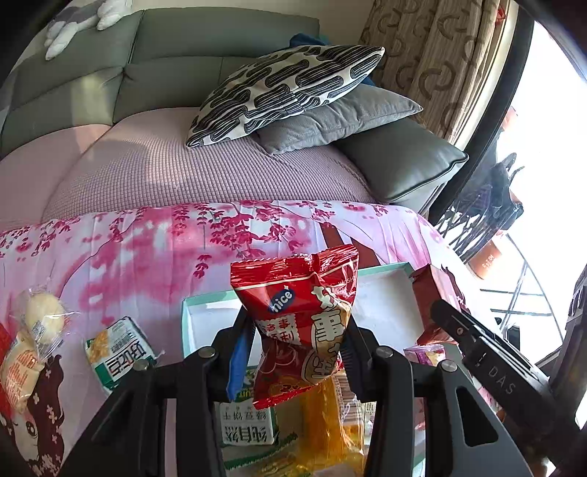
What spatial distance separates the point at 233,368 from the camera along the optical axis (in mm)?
74

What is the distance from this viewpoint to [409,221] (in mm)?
423

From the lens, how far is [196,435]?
4.1 cm

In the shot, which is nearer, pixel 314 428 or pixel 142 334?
pixel 314 428

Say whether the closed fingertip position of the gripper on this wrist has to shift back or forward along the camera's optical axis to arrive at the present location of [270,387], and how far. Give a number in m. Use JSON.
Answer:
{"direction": "back", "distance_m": 0.032}

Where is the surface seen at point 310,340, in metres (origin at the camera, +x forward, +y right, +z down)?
(0.095, 0.008, 0.039)

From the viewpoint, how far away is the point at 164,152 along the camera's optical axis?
35.2 cm

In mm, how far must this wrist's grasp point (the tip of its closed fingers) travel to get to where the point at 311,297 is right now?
40

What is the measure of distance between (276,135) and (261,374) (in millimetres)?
438

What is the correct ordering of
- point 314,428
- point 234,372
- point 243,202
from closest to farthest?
point 234,372
point 314,428
point 243,202

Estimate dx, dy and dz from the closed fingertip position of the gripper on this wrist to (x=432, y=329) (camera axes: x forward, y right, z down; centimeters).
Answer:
(1.9, 11.4, 2.7)

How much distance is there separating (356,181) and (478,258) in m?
1.055

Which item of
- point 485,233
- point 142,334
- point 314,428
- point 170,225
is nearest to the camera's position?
point 314,428

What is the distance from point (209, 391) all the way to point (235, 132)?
44.1 centimetres

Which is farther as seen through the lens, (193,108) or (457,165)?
(193,108)

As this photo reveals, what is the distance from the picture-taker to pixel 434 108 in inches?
22.05

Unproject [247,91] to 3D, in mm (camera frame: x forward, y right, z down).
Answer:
(345, -87, -309)

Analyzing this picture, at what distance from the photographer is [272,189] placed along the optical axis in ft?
1.225

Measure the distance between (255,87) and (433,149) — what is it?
0.430 metres

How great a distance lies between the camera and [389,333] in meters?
0.242

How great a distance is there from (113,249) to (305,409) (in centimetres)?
27.4

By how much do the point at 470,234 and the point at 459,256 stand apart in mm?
148

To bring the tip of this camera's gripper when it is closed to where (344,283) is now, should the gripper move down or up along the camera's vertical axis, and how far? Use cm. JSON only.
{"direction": "up", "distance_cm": 2.0}

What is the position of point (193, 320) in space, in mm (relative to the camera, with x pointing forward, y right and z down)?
(196, -95, 65)

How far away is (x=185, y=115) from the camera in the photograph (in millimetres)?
509

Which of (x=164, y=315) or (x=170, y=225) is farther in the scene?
(x=170, y=225)

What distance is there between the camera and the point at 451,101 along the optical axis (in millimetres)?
487
